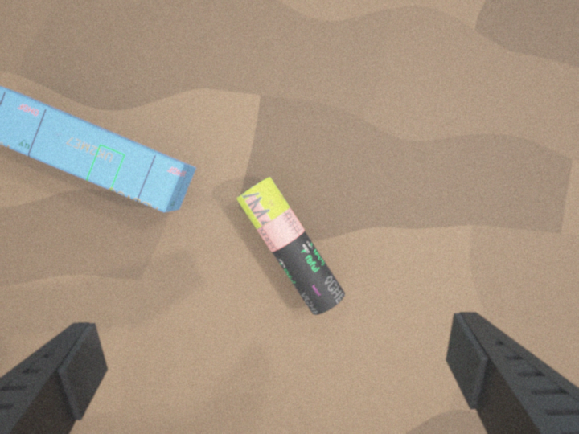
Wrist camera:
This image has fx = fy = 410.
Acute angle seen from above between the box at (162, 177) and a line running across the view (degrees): 23
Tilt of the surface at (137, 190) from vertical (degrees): 90
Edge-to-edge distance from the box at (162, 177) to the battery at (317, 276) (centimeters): 2.4
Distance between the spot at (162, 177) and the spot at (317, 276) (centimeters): 7.9
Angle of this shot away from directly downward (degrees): 4
